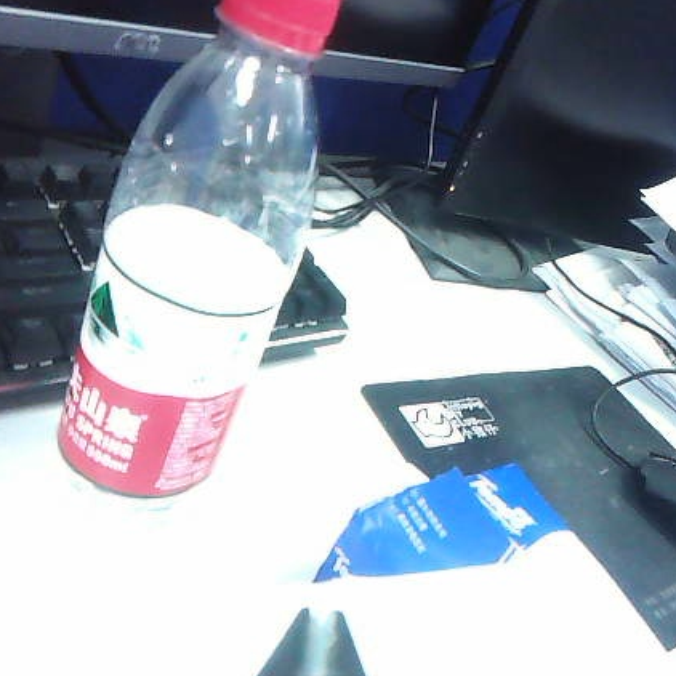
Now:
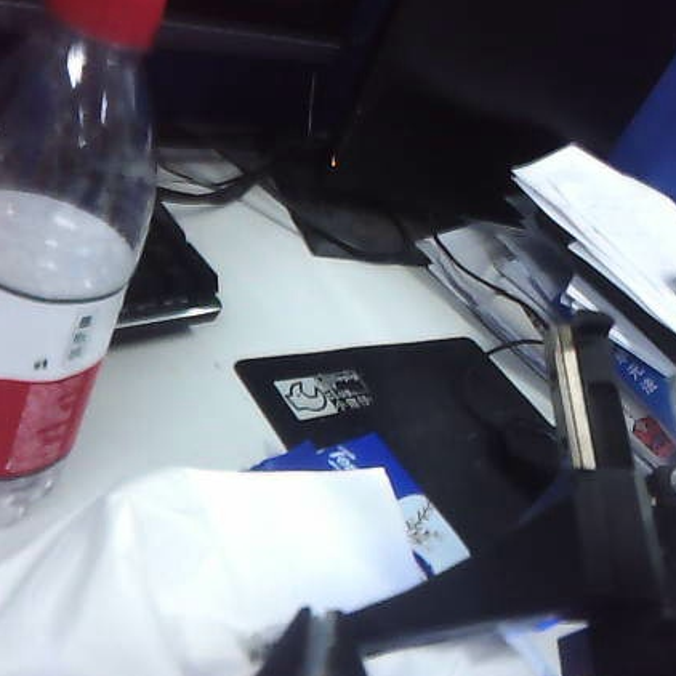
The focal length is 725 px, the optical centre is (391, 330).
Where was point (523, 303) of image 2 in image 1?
[651, 331]
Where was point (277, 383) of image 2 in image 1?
[403, 409]
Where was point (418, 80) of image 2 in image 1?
[542, 102]
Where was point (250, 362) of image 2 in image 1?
[376, 387]
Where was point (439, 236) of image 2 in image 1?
[557, 261]
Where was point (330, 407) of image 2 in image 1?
[457, 435]
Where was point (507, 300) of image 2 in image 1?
[633, 327]
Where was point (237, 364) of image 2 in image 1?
[364, 388]
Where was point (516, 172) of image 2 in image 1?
[646, 193]
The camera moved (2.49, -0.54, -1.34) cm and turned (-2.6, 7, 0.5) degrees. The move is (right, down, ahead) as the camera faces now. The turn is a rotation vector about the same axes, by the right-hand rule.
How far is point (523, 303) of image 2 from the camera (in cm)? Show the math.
Match in image 1: (651, 331)
Lens distortion: small
With the camera's turn undone = (651, 331) rotated by (2.6, -7, -0.5) degrees = (555, 297)
Disparity in x = 555 - 523 = 32 px
Pixels from centre = 555 - 391 = 164 px
Depth = (focal length × move right - pixels from centre × move ahead) / disparity = (725 × 2.49 - 164 × (-1.34)) / 32 = (1805.25 - (-219.76)) / 32 = 2025.01 / 32 = 63.3 cm
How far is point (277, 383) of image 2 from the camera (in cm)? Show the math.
Match in image 1: (403, 409)
Lens distortion: small
With the camera's turn undone = (403, 409) rotated by (2.6, -7, -0.5) degrees = (315, 376)
Disparity in x = 315 - 277 = 38 px
Pixels from centre = 315 - 391 = -76 px
Depth = (focal length × move right - pixels from centre × move ahead) / disparity = (725 × 2.49 - (-76) × (-1.34)) / 38 = (1805.25 - 101.84) / 38 = 1703.41 / 38 = 44.8 cm
